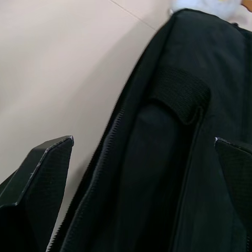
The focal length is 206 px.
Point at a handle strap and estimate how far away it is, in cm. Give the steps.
Location: (180, 94)
Edges: (157, 75), (204, 111)
Apparent span = sqrt((204 - 157)^2 + (111 - 75)^2) = 59 px
Physical span ≈ 4.5 cm
Distance = focal length * physical span / apparent span = 206 * 4.5 / 59 = 15.7 cm
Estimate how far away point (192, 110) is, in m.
0.148
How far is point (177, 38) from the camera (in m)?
0.184
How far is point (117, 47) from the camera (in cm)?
19.5
